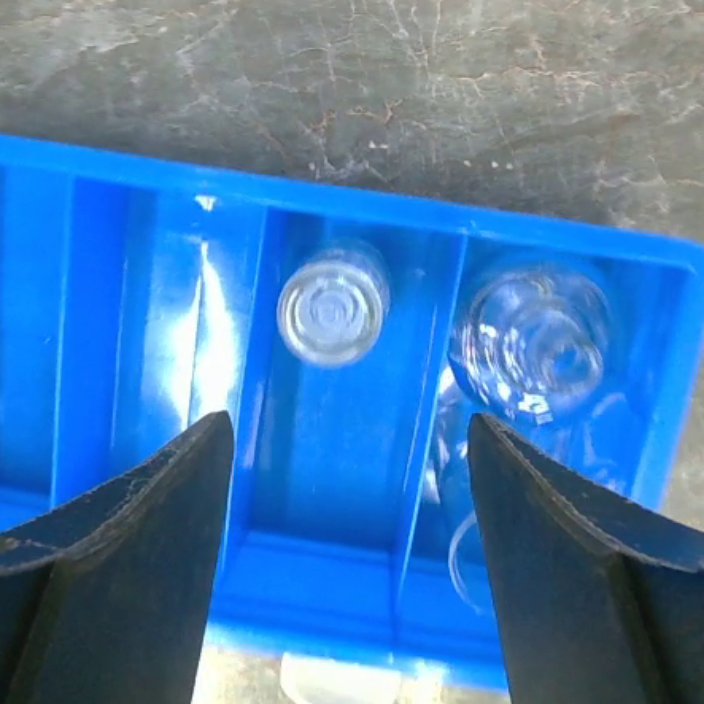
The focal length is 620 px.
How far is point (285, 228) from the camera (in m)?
0.296
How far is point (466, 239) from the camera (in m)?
0.250
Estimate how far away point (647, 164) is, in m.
0.301
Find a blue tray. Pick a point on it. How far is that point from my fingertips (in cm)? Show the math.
Where the fingertips would meet: at (349, 426), depth ≈ 14.9 cm
Blue tray: at (62, 302), depth ≈ 26.4 cm
Ahead = object depth - fingertip depth = 26.4 - 14.9 = 11.5 cm
Right of the fingertips ≈ -12.4 cm
Down from the fingertips ≈ -3.7 cm
Distance = √(ahead² + right² + down²) = √(11.5² + (-12.4)² + (-3.7)²) = 17.3 cm
